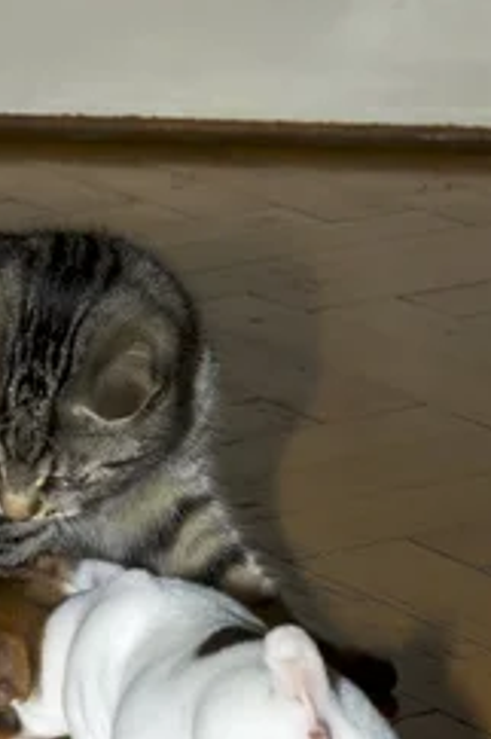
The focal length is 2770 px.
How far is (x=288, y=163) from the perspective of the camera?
5.09 metres

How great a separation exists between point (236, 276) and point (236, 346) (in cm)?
37

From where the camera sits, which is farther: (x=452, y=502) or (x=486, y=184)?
(x=486, y=184)

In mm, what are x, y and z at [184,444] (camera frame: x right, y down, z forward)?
(-65, 79, 2942)

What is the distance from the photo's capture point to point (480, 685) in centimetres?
289

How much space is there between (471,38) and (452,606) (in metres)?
2.18

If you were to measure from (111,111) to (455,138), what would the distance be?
25.7 inches

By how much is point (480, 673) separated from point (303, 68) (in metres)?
2.41

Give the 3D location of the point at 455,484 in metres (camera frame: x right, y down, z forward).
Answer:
(0.27, 0.14, 3.52)

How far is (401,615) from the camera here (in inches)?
121

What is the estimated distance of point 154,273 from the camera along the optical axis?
2945mm

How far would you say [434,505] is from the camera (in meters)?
3.44

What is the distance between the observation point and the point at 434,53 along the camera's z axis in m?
5.11

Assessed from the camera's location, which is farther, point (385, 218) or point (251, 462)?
point (385, 218)

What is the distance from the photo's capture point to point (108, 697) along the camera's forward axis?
230 centimetres

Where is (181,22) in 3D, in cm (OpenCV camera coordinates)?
(-12, -64, 518)

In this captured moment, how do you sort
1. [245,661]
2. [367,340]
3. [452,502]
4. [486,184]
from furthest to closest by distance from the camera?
[486,184] → [367,340] → [452,502] → [245,661]

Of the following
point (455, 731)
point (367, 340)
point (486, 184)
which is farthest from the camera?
point (486, 184)

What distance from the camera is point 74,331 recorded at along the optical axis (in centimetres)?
280

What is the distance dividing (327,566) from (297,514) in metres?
0.19

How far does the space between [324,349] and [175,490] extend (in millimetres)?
1154

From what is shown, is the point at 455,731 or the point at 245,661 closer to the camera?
the point at 245,661

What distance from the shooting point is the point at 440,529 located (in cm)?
335
